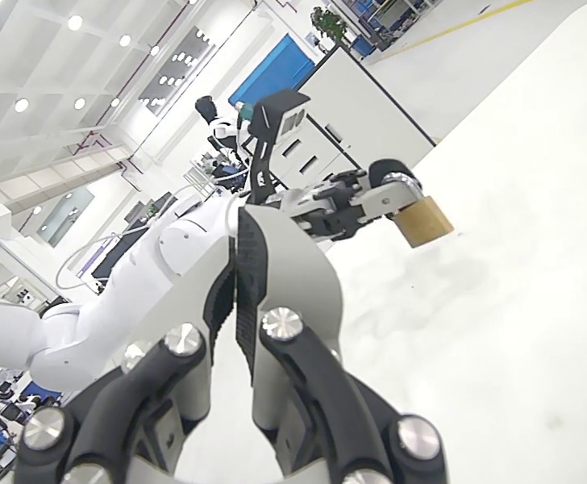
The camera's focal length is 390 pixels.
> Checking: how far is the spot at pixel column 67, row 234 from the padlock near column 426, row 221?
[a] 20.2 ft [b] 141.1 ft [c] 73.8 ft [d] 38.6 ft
a
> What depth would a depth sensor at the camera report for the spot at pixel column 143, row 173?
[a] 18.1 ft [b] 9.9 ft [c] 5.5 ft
a
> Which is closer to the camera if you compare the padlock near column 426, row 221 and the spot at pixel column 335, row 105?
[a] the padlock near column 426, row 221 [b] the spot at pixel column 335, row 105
a
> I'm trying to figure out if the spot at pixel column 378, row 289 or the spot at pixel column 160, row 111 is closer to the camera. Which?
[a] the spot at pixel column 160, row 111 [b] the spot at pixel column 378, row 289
b
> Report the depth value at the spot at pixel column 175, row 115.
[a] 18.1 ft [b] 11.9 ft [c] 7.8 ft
a
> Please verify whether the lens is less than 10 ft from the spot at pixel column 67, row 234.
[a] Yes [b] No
b
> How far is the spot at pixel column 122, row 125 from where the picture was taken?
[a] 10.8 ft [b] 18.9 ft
b
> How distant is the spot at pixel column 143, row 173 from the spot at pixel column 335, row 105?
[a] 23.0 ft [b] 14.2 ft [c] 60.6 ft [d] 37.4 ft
b
